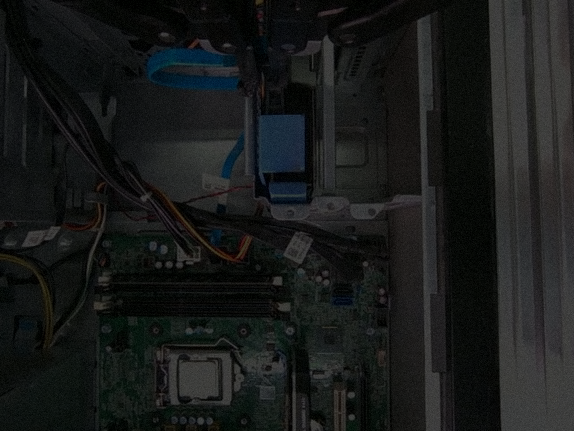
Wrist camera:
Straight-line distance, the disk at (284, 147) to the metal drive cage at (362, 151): 169 mm.
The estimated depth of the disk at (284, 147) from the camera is 160 mm.
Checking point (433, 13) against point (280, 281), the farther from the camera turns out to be point (280, 281).
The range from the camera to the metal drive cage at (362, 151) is 313 mm.
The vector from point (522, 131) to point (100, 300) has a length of 393 mm.
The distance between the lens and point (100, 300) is 290 mm.
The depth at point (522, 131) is 316 mm.
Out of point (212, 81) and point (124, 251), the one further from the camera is point (124, 251).
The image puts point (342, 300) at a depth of 290 mm.
